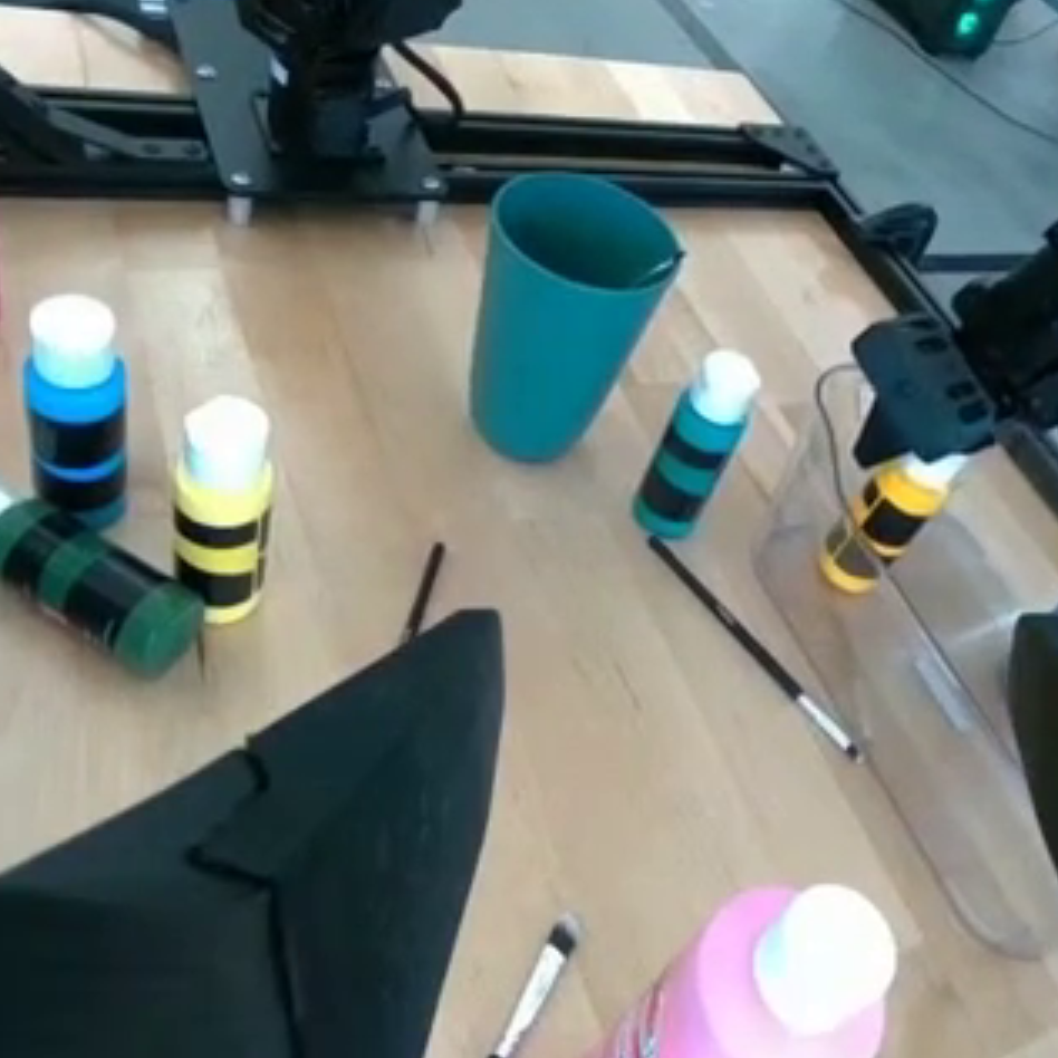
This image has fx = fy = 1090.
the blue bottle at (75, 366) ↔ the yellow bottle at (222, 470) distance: 6.8 centimetres
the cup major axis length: 13.2 centimetres
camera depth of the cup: 51.6 centimetres
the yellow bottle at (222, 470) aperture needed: 3.2 centimetres
